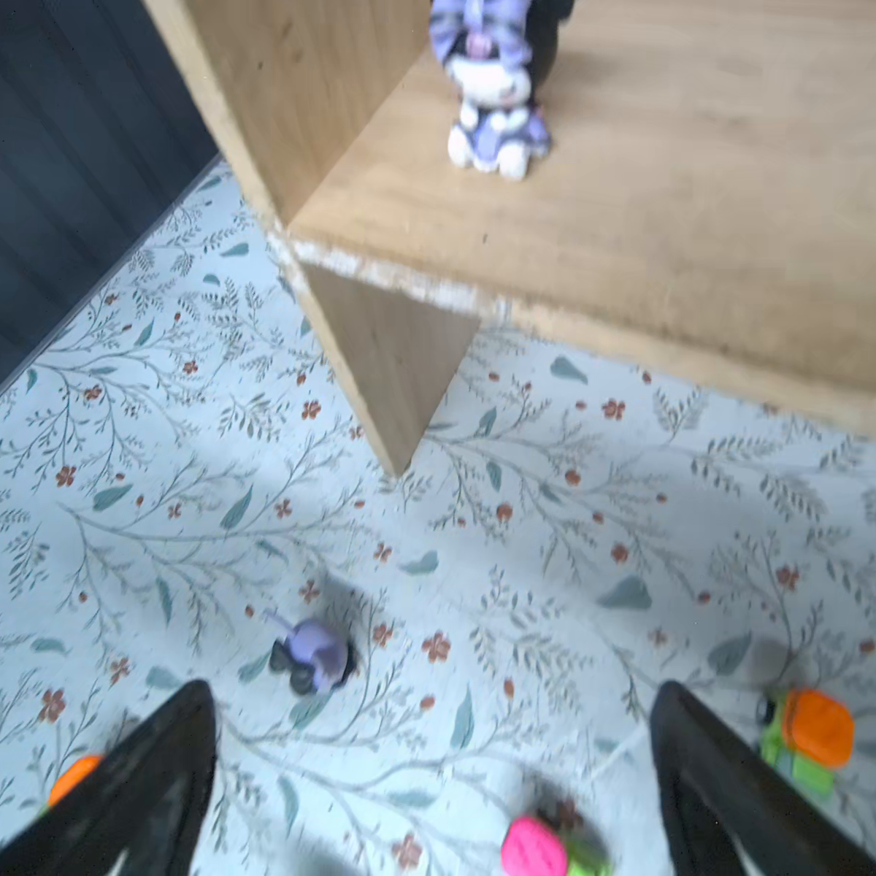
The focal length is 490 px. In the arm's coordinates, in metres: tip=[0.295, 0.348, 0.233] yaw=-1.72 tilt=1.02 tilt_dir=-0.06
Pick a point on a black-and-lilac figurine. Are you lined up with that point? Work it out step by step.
Black-and-lilac figurine: pixel (490, 38)
Going straight down, the gripper lands at: (484, 731)
Offset right in the image ≈ 0.024 m
Offset up in the image ≈ 0.150 m
Image right, in the arm's axes = (cos(yaw), sin(yaw)) = (cos(-1.72), sin(-1.72)) = (-0.149, -0.989)
Image up, in the arm's axes = (-sin(yaw), cos(yaw)) = (0.989, -0.149)
Move = offset right × image right + offset up × image up = 0.024 × (-0.149, -0.989) + 0.150 × (0.989, -0.149) = (0.145, -0.046) m
Goal = tip + move = (0.295, 0.348) + (0.145, -0.046) = (0.440, 0.302) m
Length of the move = √(0.145² + (-0.046)²) = 0.152 m
Lined up (within 0.02 m)? 0.152 ≥ 0.02, so no
